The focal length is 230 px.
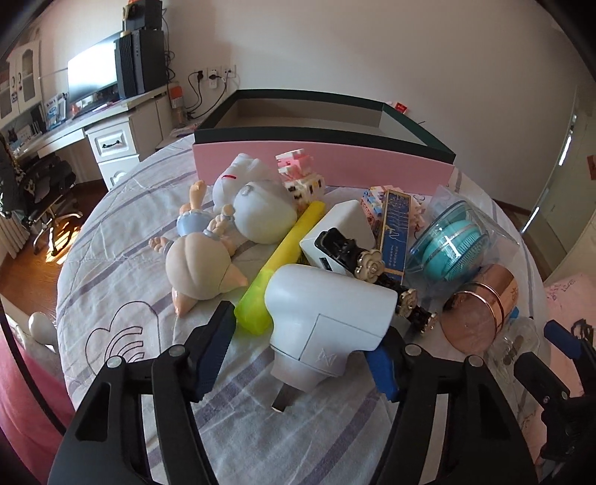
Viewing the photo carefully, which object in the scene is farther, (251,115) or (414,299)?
(251,115)

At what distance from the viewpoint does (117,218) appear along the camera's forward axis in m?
0.171

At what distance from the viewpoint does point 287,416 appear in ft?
0.286

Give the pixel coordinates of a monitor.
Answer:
(91, 80)

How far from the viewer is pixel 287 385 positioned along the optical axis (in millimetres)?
96

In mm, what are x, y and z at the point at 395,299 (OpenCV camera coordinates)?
(39, 21, 80)

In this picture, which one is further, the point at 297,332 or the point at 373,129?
the point at 373,129

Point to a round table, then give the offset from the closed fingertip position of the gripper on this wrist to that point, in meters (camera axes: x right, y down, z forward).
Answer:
(123, 261), offset (-0.130, -0.022, 0.010)

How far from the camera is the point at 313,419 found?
0.086 meters

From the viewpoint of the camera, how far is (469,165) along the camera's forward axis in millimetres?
1428

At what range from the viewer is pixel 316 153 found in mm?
198

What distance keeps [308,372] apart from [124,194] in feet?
0.809

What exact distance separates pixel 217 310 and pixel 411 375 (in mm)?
88

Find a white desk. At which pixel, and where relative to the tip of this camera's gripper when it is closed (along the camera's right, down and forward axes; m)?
(112,131), offset (-0.812, -0.549, 0.562)

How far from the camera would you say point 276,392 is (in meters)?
0.096

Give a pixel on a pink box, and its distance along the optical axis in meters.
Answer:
[320,164], 0.207 meters

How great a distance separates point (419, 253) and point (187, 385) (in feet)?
0.474

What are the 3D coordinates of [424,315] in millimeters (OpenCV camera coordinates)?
(75, 40, 112)

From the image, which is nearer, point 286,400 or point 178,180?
point 286,400

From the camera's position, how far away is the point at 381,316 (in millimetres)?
78

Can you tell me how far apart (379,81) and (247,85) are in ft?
2.592
